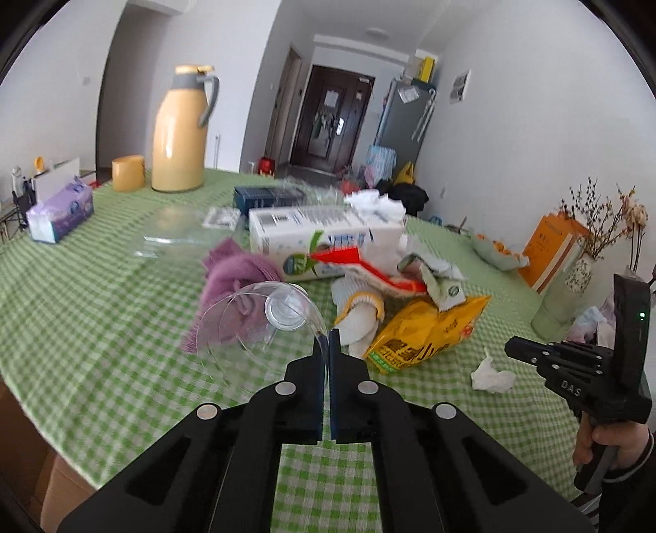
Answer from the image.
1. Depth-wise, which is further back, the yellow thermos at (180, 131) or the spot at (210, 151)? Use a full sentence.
Looking at the yellow thermos at (180, 131) and the spot at (210, 151), the one further back is the spot at (210, 151).
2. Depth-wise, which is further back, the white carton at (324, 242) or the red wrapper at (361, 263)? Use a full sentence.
Looking at the white carton at (324, 242) and the red wrapper at (361, 263), the one further back is the white carton.
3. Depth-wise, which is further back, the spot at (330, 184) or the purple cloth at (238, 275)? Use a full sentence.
Looking at the spot at (330, 184) and the purple cloth at (238, 275), the one further back is the spot at (330, 184).
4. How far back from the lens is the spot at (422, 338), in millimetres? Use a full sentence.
Measured from the camera, the spot at (422, 338) is 200 millimetres away.
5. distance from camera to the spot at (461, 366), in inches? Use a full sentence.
The depth of the spot at (461, 366) is 10.4 inches.
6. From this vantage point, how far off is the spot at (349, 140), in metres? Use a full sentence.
The spot at (349, 140) sits 4.322 metres from the camera.
